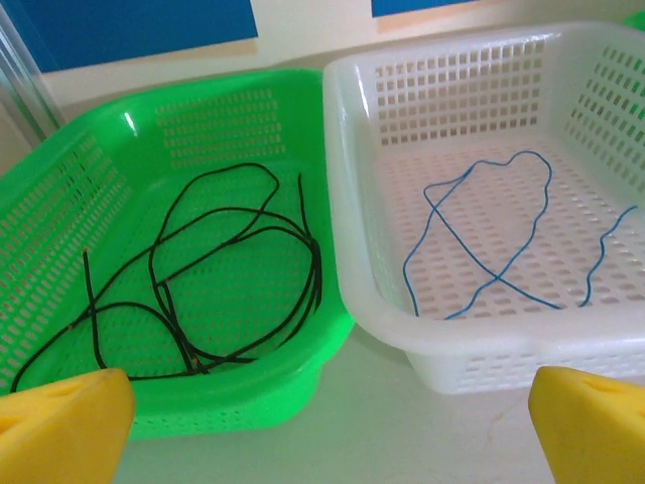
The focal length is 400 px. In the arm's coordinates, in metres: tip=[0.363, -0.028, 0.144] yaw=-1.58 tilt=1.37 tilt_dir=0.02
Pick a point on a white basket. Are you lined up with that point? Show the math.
White basket: at (417, 111)
Going straight down, the gripper lands: below the image
Error right in the image ~ 0.085 m
Error up in the image ~ 0.354 m
Image right, in the arm's axes = (cos(yaw), sin(yaw)) = (cos(-1.58), sin(-1.58)) = (-0.009, -1.000)
Image up, in the arm's axes = (-sin(yaw), cos(yaw)) = (1.000, -0.009)
Move = error right * image right + error up * image up = 0.085 * (-0.009, -1.000) + 0.354 * (1.000, -0.009) = (0.353, -0.088) m
Goal = tip + move = (0.363, -0.028) + (0.353, -0.088) = (0.716, -0.116) m
Length of the move = sqrt(0.353**2 + (-0.088)**2) = 0.364 m
Lined up (within 0.02 m)? 0.364 >= 0.02, so no
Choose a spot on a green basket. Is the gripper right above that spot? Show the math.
Green basket: at (95, 191)
Going straight down, the gripper lands: below the image
Error right in the image ~ -0.236 m
Error up in the image ~ 0.275 m
Image right, in the arm's axes = (cos(yaw), sin(yaw)) = (cos(-1.58), sin(-1.58)) = (-0.009, -1.000)
Image up, in the arm's axes = (-sin(yaw), cos(yaw)) = (1.000, -0.009)
Move = error right * image right + error up * image up = -0.236 * (-0.009, -1.000) + 0.275 * (1.000, -0.009) = (0.277, 0.234) m
Goal = tip + move = (0.363, -0.028) + (0.277, 0.234) = (0.640, 0.206) m
Length of the move = sqrt(0.277**2 + 0.234**2) = 0.363 m
Lined up (within 0.02 m)? 0.363 >= 0.02, so no
